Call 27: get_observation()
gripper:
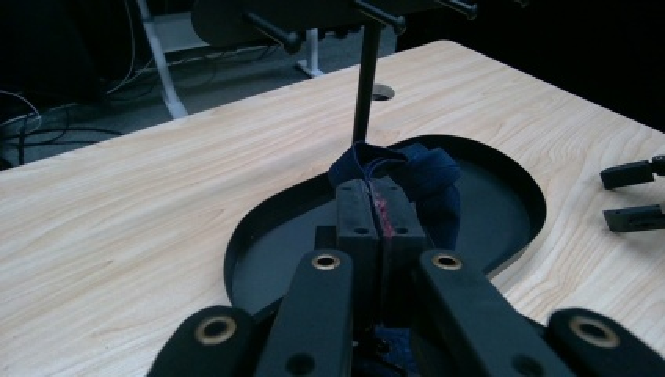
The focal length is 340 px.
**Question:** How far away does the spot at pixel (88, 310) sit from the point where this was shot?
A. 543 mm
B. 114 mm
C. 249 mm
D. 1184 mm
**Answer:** C

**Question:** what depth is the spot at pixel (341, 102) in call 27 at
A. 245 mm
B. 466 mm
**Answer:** B

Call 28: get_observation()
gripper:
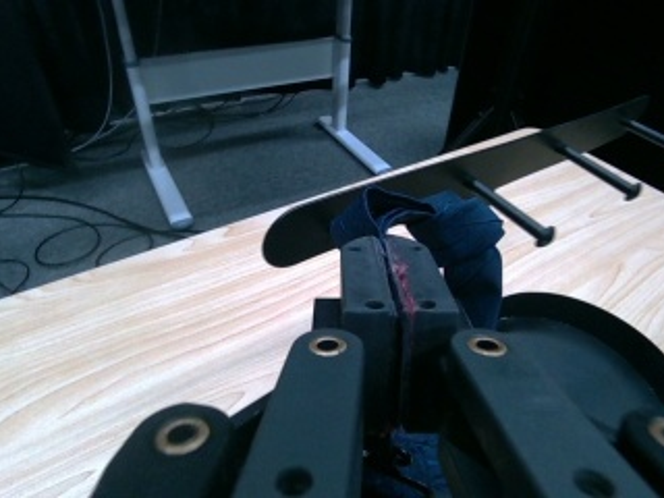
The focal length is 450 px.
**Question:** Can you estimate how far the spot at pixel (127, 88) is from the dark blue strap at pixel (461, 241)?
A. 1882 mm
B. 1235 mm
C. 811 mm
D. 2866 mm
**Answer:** A

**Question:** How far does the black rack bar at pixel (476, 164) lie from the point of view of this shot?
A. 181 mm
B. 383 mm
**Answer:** A

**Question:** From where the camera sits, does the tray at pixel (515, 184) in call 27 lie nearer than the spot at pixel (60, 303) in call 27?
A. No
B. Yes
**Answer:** A

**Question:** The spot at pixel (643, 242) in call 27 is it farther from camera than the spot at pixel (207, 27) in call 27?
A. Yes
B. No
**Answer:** A

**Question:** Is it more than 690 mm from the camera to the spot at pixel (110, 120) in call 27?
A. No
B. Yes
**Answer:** B

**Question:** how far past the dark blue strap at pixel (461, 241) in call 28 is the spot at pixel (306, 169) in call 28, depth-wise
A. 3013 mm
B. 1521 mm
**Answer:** B

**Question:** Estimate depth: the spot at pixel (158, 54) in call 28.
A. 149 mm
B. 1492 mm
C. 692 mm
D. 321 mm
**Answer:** B

